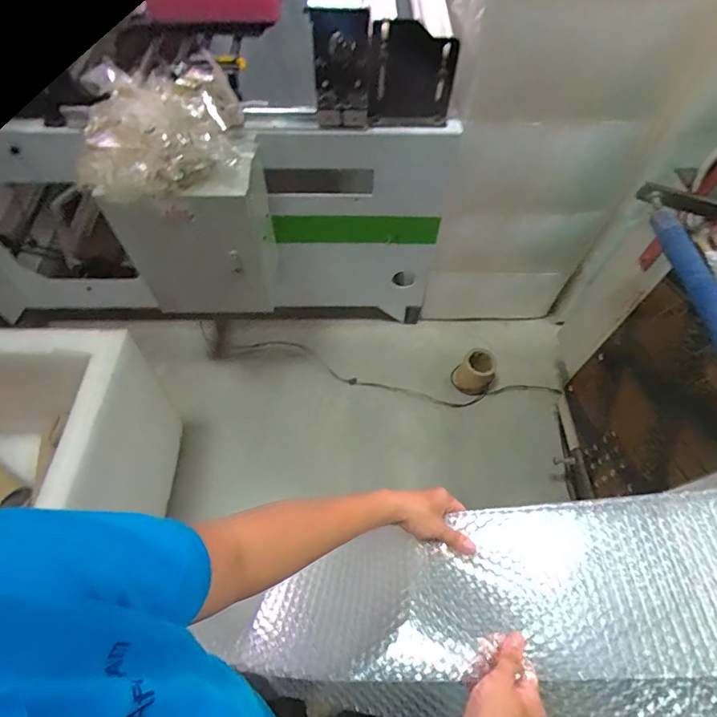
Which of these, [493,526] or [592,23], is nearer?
[493,526]

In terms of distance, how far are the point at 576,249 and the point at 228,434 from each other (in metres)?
1.334

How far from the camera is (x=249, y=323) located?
1.526m

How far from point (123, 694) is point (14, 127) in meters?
1.041

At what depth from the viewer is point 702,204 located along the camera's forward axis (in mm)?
764

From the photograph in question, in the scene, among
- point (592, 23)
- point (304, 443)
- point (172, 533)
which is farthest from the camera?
point (304, 443)

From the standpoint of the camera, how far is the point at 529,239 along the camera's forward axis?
1322mm

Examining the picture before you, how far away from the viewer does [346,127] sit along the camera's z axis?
95.6 cm

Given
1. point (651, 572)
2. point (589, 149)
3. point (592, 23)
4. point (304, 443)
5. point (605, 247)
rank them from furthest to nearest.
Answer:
point (304, 443) > point (605, 247) > point (589, 149) > point (592, 23) > point (651, 572)

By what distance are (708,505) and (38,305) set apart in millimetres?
1757

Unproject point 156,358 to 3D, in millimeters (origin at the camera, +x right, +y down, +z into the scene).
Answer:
(-711, -1, 1594)

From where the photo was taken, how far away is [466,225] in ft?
4.114

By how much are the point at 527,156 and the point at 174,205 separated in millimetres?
826

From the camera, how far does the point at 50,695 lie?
0.569ft

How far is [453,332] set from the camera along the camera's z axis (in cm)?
163.6

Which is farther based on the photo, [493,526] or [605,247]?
[605,247]

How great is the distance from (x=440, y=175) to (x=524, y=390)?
2.374 ft

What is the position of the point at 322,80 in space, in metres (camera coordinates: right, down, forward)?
(-0.075, -0.570, 0.928)

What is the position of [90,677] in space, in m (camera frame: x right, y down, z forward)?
(-0.114, 0.135, 0.192)

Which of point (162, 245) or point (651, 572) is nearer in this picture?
point (651, 572)

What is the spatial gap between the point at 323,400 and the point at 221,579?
1.220 meters

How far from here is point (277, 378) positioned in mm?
1608

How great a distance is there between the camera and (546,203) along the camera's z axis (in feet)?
4.015
